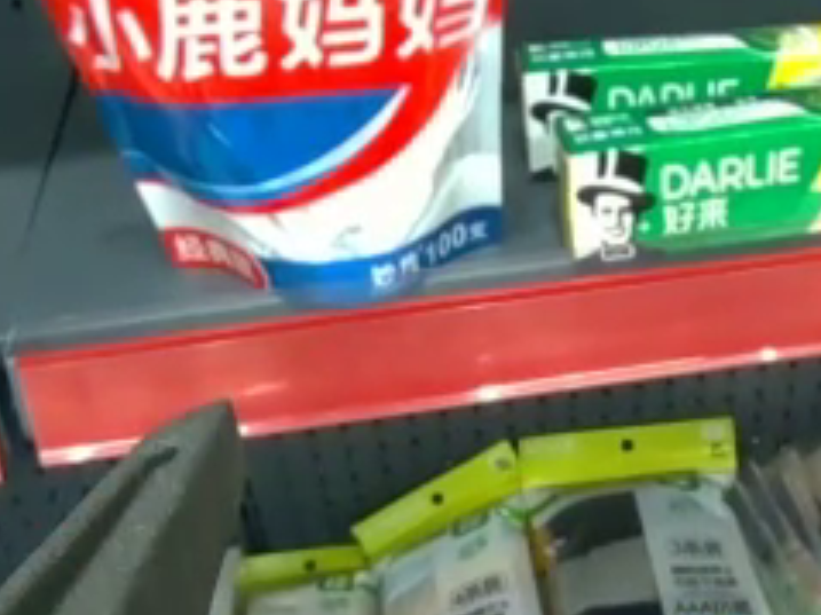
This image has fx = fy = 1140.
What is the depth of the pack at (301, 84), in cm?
36.2
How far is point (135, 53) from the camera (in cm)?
34.4
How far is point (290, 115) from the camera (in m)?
0.353
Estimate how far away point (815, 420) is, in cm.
87.8
